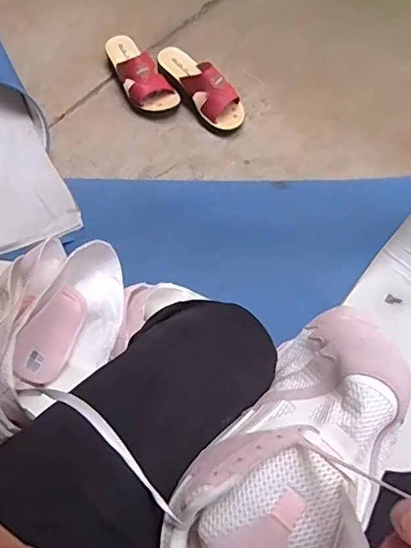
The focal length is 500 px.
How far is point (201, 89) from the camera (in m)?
0.968
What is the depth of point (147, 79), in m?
0.997
